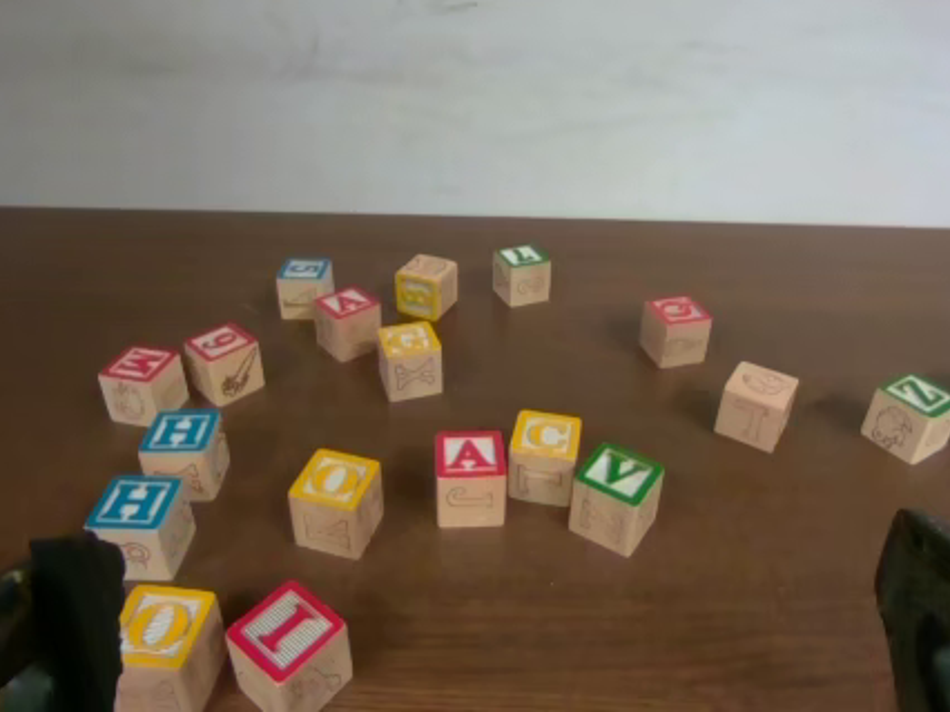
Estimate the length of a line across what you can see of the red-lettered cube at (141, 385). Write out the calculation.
True size: about 3.9 cm
Edge pixels: (106, 397), (182, 372)
Apparent size = sqrt((182 - 106)^2 + (397 - 372)^2) = 80 px
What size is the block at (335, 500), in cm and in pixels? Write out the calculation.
True size: about 4.0 cm
Edge pixels: (324, 549), (347, 456)
Apparent size = sqrt((347 - 324)^2 + (549 - 456)^2) = 96 px
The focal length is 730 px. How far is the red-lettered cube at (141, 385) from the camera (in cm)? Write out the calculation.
Depth = focal length * true size / apparent size = 730 * 3.9 / 80 = 35.6 cm
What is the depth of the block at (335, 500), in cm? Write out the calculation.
Depth = focal length * true size / apparent size = 730 * 4.0 / 96 = 30.4 cm
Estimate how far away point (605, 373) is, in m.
0.428
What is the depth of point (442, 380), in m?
0.419
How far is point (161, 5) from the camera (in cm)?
54.6
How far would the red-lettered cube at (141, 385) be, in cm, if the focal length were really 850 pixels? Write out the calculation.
Depth = focal length * true size / apparent size = 850 * 3.9 / 80 = 41.4 cm
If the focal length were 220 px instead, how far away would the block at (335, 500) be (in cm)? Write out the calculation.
Depth = focal length * true size / apparent size = 220 * 4.0 / 96 = 9.2 cm
